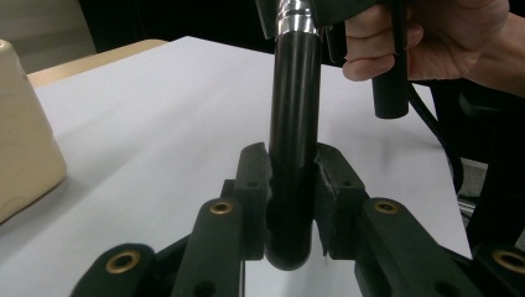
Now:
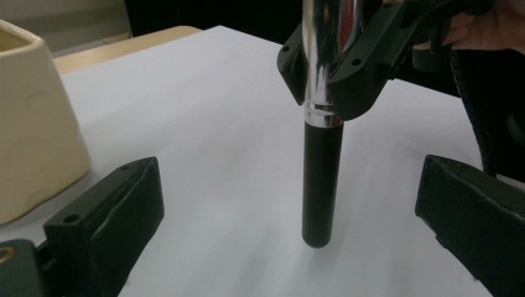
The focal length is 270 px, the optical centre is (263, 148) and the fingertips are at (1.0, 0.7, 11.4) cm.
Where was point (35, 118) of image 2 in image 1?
[6, 121]
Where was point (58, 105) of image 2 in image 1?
[30, 108]
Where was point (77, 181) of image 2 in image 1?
[53, 188]
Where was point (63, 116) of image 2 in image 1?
[36, 120]
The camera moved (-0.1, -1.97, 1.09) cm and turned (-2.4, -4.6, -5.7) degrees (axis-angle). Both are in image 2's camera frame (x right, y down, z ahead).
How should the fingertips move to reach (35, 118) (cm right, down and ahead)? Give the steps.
In image 1: (6, 121)
Lens distortion: small
Without the rotation = (6, 121) rotated by (2.4, 4.6, 5.7) degrees = (47, 89)
Disparity in y = 89 − 118 = -29 px
Pixels from centre = 89 − 148 = -59 px
Depth = (focal length × move down − pixels from centre × move ahead) / disparity = (270 × (-1.97) − (-59) × 1.09) / (-29) = (-531.9 − (-64.31)) / (-29) = -467.59 / (-29) = 16.1 cm
Right of the camera ≈ -13.8 cm
Down from the camera ≈ -1.8 cm
From the fingertips = (right, down, depth) − fingertips = (-13.8, -1.8, 16.1) − (1.0, 0.7, 11.4) = (-14.8, -2.5, 4.7) cm
Would closing now pinch that exact spot? no
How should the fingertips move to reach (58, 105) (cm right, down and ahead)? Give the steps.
In image 1: (30, 108)
Lens distortion: small
Without the rotation = (30, 108) rotated by (2.4, 4.6, 5.7) degrees = (69, 78)
Disparity in y = 78 − 105 = -27 px
Pixels from centre = 78 − 148 = -70 px
Depth = (focal length × move down − pixels from centre × move ahead) / disparity = (270 × (-1.97) − (-70) × 1.09) / (-27) = (-531.9 − (-76.3)) / (-27) = -455.6 / (-27) = 16.9 cm
Right of the camera ≈ -13.0 cm
Down from the camera ≈ -2.7 cm
From the fingertips = (right, down, depth) − fingertips = (-13.0, -2.7, 16.9) − (1.0, 0.7, 11.4) = (-14.0, -3.4, 5.5) cm
Would closing now pinch that exact spot? no
